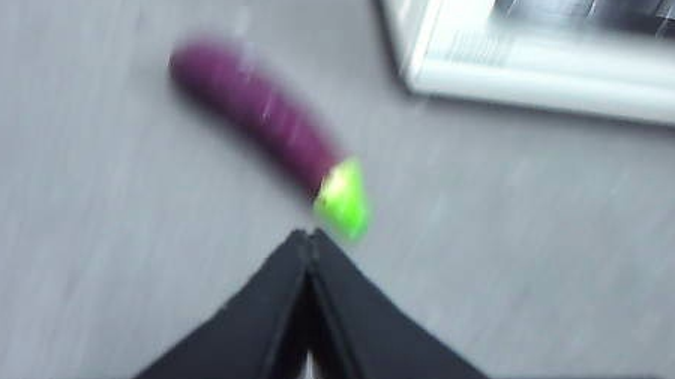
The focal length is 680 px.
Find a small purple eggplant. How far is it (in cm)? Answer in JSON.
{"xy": [261, 116], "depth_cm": 37.7}
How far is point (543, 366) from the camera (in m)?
0.311
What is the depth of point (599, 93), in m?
0.456
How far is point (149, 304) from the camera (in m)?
0.303
